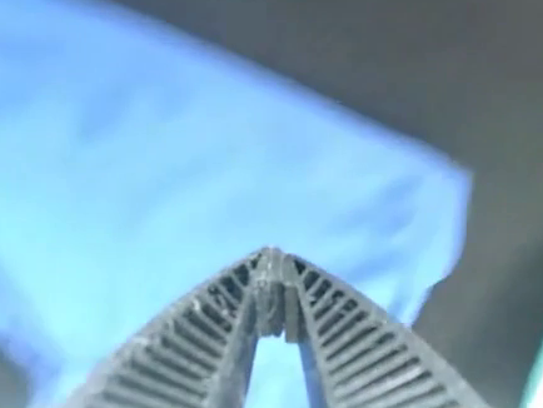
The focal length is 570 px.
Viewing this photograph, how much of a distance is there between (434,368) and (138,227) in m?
0.212

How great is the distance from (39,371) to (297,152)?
16.1 cm

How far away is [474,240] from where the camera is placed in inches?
11.73

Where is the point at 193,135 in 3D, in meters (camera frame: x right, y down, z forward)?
(-0.039, -0.035, 0.288)

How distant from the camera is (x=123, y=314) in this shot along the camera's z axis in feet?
0.924

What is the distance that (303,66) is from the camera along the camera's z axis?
0.295 metres

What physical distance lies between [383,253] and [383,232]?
11 mm

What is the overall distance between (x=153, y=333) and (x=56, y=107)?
0.213 m

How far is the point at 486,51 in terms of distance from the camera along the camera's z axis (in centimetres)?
30.4

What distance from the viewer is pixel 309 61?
0.970 feet

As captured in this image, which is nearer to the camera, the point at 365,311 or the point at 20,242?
the point at 365,311

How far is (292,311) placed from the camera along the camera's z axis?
0.119 m

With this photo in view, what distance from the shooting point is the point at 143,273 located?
0.283 meters

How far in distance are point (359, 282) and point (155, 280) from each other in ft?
0.334

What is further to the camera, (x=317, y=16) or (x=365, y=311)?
(x=317, y=16)

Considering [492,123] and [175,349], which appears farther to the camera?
[492,123]

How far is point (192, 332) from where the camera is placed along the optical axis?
10.3cm

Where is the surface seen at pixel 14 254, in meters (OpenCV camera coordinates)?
(-0.122, 0.024, 0.280)

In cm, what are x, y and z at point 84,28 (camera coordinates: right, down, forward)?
(-9.3, -8.8, 28.6)

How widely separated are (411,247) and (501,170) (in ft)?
0.215

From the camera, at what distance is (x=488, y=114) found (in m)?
0.302
